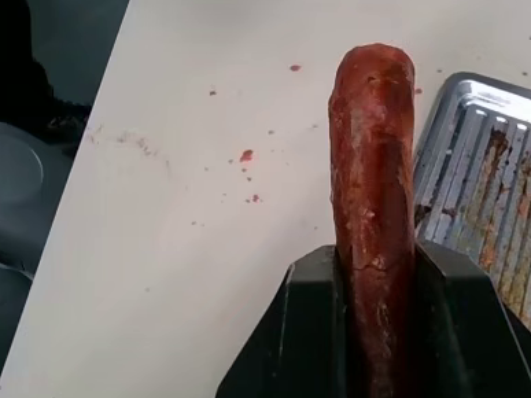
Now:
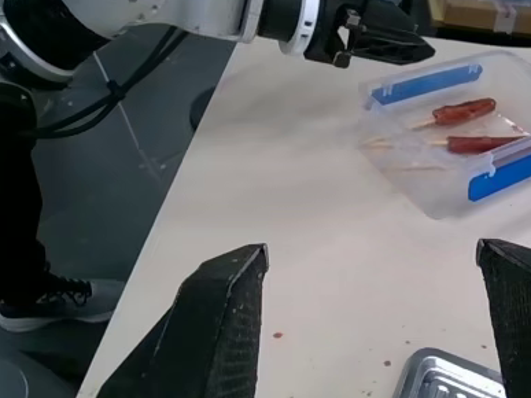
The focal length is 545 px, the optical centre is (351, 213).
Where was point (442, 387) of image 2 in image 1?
[480, 111]
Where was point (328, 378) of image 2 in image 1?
hidden
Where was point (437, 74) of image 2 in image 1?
out of view
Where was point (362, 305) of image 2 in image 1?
[387, 36]
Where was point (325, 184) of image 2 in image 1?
out of view
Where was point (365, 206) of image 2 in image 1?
out of view
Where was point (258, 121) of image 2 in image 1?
out of view
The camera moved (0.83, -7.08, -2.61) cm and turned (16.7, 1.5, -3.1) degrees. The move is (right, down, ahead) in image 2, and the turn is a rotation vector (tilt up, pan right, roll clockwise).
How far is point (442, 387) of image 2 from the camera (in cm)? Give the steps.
Same point in image 1: (480, 111)
Lens distortion: small
Without the rotation = (480, 111) rotated by (-16.7, -1.5, 3.1) degrees = (465, 278)
Parallax in y = 278 - 387 = -109 px
Pixels from centre = 278 - 213 = 65 px
Depth = (focal length * move down - pixels from centre * move ahead) / parallax = (545 * (-7.08) - 65 * (-2.61)) / (-109) = (-3858.6 - (-169.65)) / (-109) = -3688.95 / (-109) = 33.8 cm
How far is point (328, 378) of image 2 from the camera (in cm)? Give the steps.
Same point in image 1: hidden, so can't triangulate
Depth by eye ~ 33.0 cm
